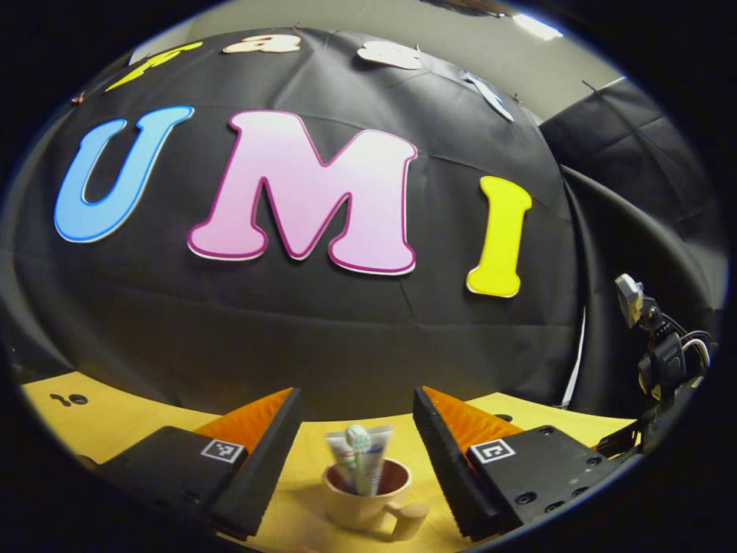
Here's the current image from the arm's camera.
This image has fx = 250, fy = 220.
Could you estimate how far the surface at (177, 179) is from the camera?
~271 mm
Could you estimate how far the surface at (299, 226) is from the camera?
~342 mm
Could you estimate how far the surface at (452, 178) is from the camera?
~462 mm
Could you estimate how far the surface at (394, 252) is from the camera?
~397 mm
Could you estimate how far the surface at (381, 271) is from the camera?
~391 mm
Could you estimate how far the surface at (302, 107) is from the camera?
~355 mm
